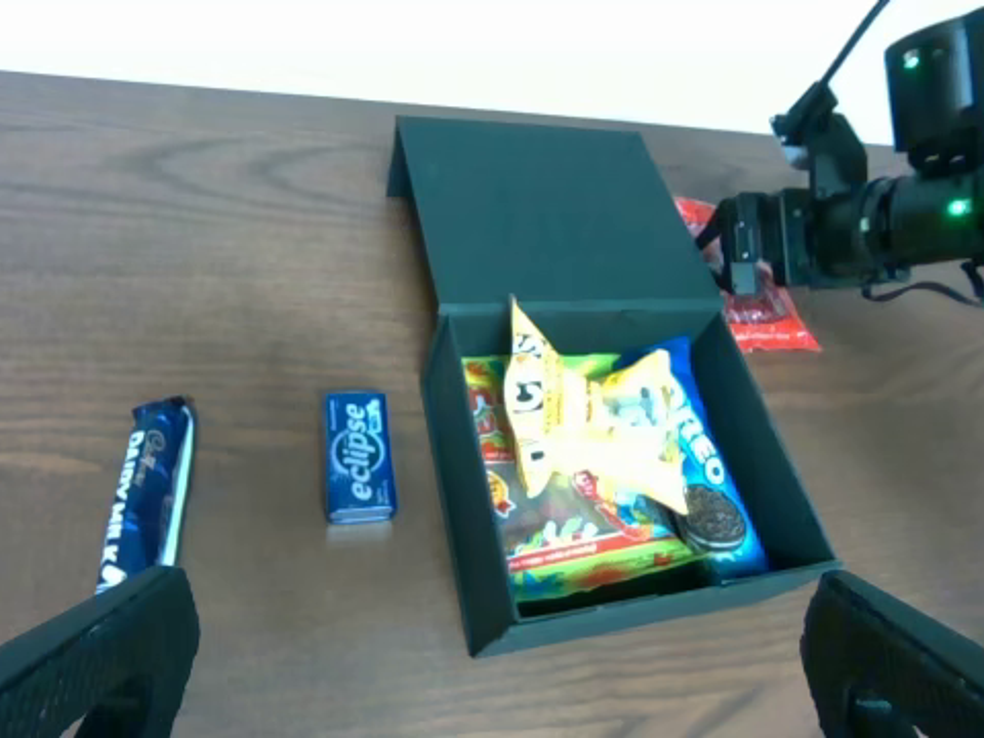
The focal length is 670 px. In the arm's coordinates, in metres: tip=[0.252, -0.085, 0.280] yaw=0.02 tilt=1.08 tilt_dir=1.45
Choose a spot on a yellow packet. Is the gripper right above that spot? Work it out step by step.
Yellow packet: at (593, 427)
Going straight down, the gripper lands: below the image
Gap right in the image ~ 0.123 m
Gap up in the image ~ 0.176 m
Image right, in the arm's axes = (cos(yaw), sin(yaw)) = (cos(0.02), sin(0.02)) = (1.000, 0.020)
Image up, in the arm's axes = (-sin(yaw), cos(yaw)) = (-0.020, 1.000)
Move = gap right * image right + gap up * image up = 0.123 * (1.000, 0.020) + 0.176 * (-0.020, 1.000) = (0.119, 0.178) m
Goal = tip + move = (0.252, -0.085) + (0.119, 0.178) = (0.371, 0.093) m
Length of the move = sqrt(0.119**2 + 0.178**2) = 0.214 m
Lined up (within 0.02 m)? 0.214 >= 0.02, so no
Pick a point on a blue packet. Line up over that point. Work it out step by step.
Blue packet: at (142, 542)
Going straight down, the gripper lands: below the image
Gap right in the image ~ -0.113 m
Gap up in the image ~ 0.092 m
Image right, in the arm's axes = (cos(yaw), sin(yaw)) = (cos(0.02), sin(0.02)) = (1.000, 0.020)
Image up, in the arm's axes = (-sin(yaw), cos(yaw)) = (-0.020, 1.000)
Move = gap right * image right + gap up * image up = -0.113 * (1.000, 0.020) + 0.092 * (-0.020, 1.000) = (-0.115, 0.090) m
Goal = tip + move = (0.252, -0.085) + (-0.115, 0.090) = (0.137, 0.005) m
Length of the move = sqrt((-0.115)**2 + 0.090**2) = 0.146 m
Lined up to begin with (within 0.02 m)? 0.146 >= 0.02, so no
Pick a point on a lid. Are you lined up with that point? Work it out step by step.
Lid: at (552, 226)
Going straight down, the gripper lands: below the image
Gap right in the image ~ 0.092 m
Gap up in the image ~ 0.313 m
Image right, in the arm's axes = (cos(yaw), sin(yaw)) = (cos(0.02), sin(0.02)) = (1.000, 0.020)
Image up, in the arm's axes = (-sin(yaw), cos(yaw)) = (-0.020, 1.000)
Move = gap right * image right + gap up * image up = 0.092 * (1.000, 0.020) + 0.313 * (-0.020, 1.000) = (0.086, 0.315) m
Goal = tip + move = (0.252, -0.085) + (0.086, 0.315) = (0.338, 0.230) m
Length of the move = sqrt(0.086**2 + 0.315**2) = 0.327 m
Lined up (within 0.02 m)? 0.327 >= 0.02, so no
